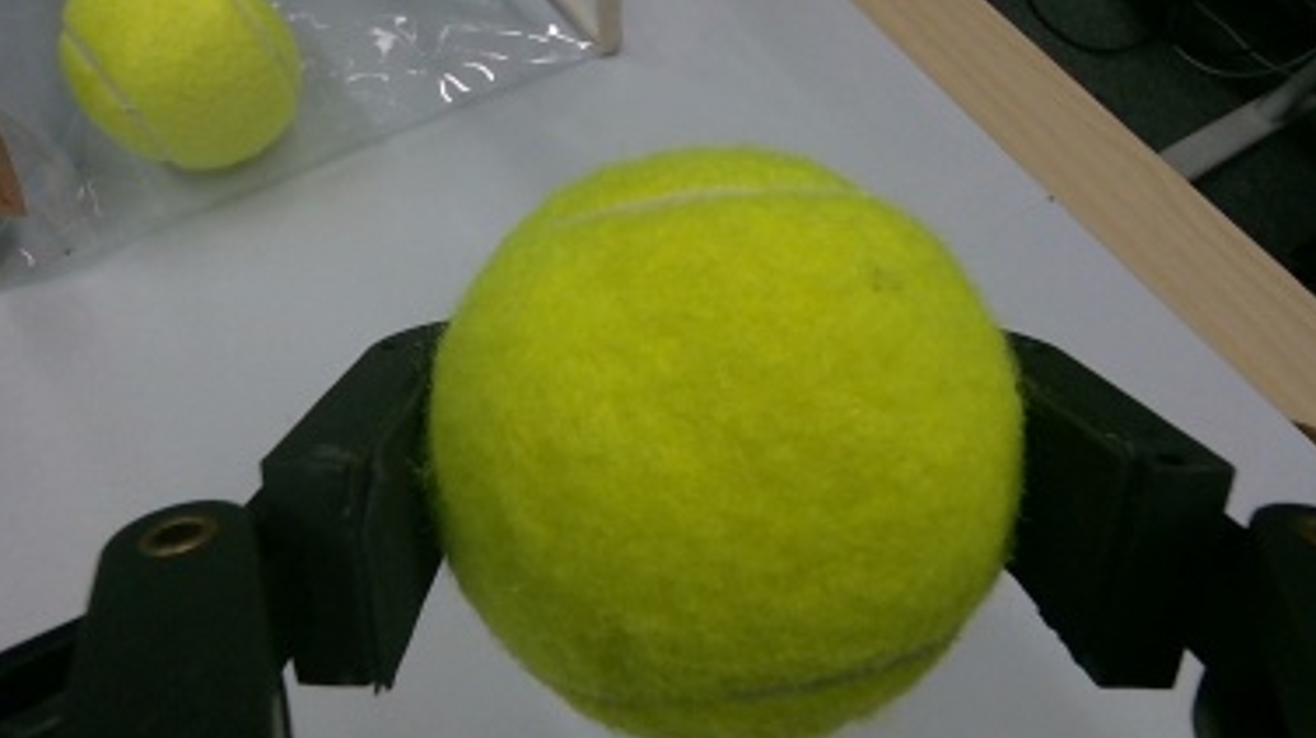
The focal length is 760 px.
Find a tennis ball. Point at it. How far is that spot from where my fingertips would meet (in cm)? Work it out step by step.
Where the fingertips would meet: at (702, 372), depth ≈ 11.2 cm
Tennis ball: at (722, 407), depth ≈ 6.6 cm
Forward = object depth - fingertip depth = 6.6 - 11.2 = -4.6 cm
Right of the fingertips ≈ -0.2 cm
Down from the fingertips ≈ 0.0 cm
Straight-line distance = sqrt(forward^2 + right^2 + down^2) = sqrt((-4.6)^2 + (-0.2)^2 + 0.0^2) = 4.6 cm
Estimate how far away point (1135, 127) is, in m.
1.288
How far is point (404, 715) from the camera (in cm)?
19.9
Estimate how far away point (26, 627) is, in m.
0.197
